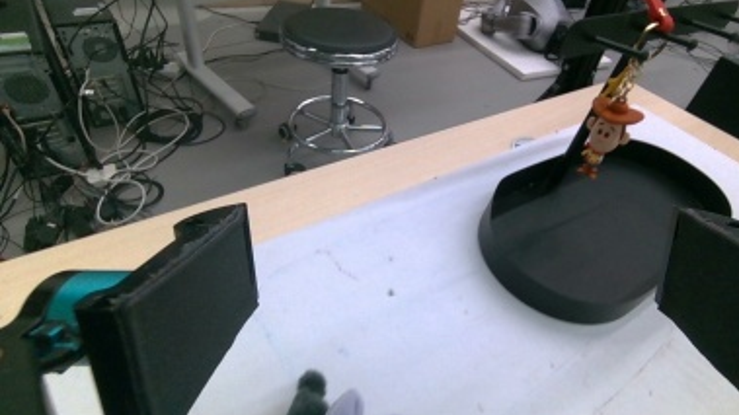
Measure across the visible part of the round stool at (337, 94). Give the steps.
Actual span ≈ 43.4 cm
Edges: (337, 151), (339, 7)
Apparent span = √((339 − 337)² + (151 − 7)²) = 144 px
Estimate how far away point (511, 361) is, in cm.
29.6
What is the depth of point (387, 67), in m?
1.971
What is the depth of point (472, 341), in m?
0.303
